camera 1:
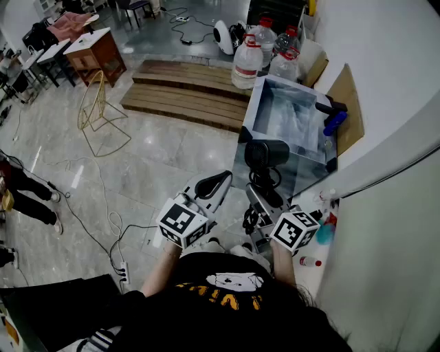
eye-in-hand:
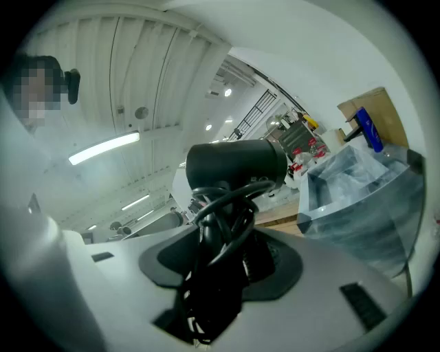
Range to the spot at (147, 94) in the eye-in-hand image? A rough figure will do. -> 115 centimeters
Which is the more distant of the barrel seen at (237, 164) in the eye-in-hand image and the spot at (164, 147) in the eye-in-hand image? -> the spot at (164, 147) in the eye-in-hand image
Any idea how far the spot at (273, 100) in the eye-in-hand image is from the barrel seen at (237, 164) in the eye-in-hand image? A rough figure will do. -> 640 centimeters
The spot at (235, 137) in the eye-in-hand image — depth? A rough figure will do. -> 657 centimeters
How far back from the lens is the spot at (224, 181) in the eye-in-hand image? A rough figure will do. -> 11 centimeters
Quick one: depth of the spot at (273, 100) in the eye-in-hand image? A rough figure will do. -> 441 centimeters
